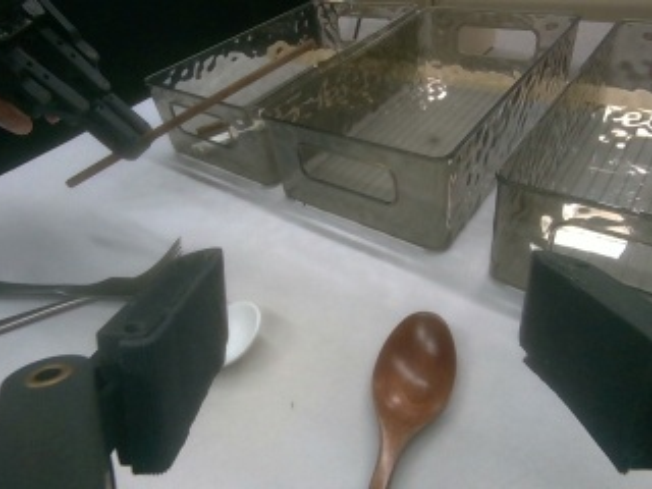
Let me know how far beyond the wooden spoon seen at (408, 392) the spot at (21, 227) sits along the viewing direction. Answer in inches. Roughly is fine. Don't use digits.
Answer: eight inches
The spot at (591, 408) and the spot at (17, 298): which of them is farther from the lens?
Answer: the spot at (17, 298)
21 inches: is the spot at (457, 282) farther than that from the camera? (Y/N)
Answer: N
